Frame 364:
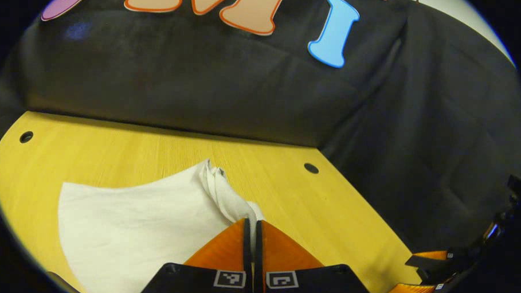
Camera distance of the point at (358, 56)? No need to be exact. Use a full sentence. The point at (358, 56) appears at a camera distance of 18 inches.
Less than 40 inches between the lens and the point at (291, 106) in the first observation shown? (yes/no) yes
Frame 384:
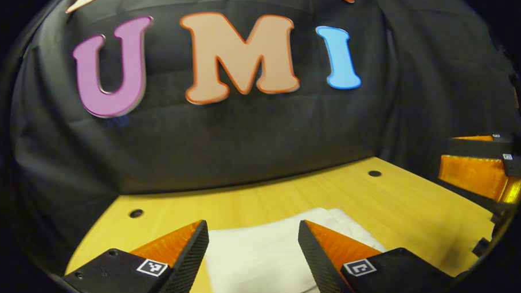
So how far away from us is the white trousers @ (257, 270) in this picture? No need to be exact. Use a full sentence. Seen from the camera, the white trousers @ (257, 270) lie at a depth of 10 inches.
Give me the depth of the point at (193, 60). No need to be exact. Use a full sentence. The depth of the point at (193, 60) is 16 inches.
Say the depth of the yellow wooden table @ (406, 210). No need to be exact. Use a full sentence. From the viewpoint of this photo, the yellow wooden table @ (406, 210) is 14 inches away.
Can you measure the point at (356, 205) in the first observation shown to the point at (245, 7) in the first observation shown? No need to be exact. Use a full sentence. distance from the point at (356, 205) in the first observation shown to the point at (245, 7) in the first observation shown is roughly 25 inches
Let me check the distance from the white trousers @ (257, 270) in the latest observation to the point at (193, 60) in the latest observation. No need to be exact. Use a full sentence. The real-world distance between the white trousers @ (257, 270) in the latest observation and the point at (193, 60) in the latest observation is approximately 22 inches.
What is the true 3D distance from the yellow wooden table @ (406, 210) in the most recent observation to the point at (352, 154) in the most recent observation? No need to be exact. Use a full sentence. The distance from the yellow wooden table @ (406, 210) in the most recent observation to the point at (352, 154) in the most recent observation is 14 inches.
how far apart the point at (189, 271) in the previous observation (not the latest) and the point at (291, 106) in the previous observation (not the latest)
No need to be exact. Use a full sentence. The 3D distance between the point at (189, 271) in the previous observation (not the latest) and the point at (291, 106) in the previous observation (not the latest) comes to 20 inches.
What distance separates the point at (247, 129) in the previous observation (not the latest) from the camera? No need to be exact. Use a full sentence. The depth at the point at (247, 129) in the previous observation (not the latest) is 20 inches.
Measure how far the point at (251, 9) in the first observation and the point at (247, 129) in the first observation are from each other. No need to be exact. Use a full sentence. Taking depth into account, the point at (251, 9) in the first observation and the point at (247, 129) in the first observation are 14 inches apart.
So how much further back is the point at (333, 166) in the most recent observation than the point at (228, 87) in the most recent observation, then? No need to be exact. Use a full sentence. Taking the point at (228, 87) in the most recent observation as the reference, the point at (333, 166) in the most recent observation is farther away by 9 inches.
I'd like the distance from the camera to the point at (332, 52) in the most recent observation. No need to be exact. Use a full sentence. From the lens, the point at (332, 52) in the most recent observation is about 20 inches away.
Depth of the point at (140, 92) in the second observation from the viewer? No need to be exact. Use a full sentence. Looking through the camera, the point at (140, 92) in the second observation is about 15 inches away.
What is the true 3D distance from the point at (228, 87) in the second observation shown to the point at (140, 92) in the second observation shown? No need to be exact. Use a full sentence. In the real scene, the point at (228, 87) in the second observation shown and the point at (140, 92) in the second observation shown are separated by 10 inches, point to point.
